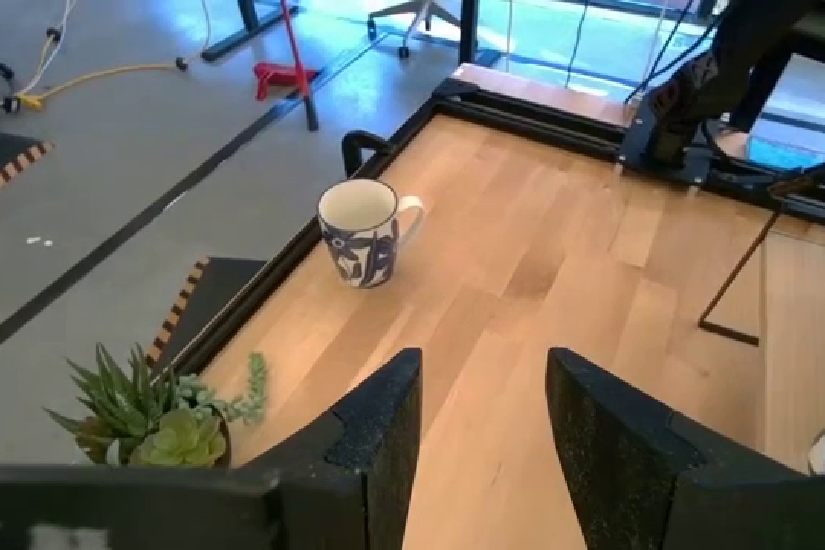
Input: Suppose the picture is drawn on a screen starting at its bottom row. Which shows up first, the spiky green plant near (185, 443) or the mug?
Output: the spiky green plant
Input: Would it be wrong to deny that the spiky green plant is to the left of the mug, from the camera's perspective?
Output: yes
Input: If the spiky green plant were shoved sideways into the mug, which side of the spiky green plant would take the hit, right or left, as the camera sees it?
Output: right
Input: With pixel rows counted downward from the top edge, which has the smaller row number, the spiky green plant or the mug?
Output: the mug
